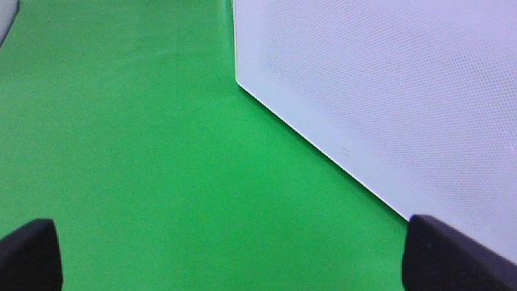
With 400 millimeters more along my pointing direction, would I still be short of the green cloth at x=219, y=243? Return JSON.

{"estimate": false}

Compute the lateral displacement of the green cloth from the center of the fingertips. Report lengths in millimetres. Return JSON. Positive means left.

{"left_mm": 10}

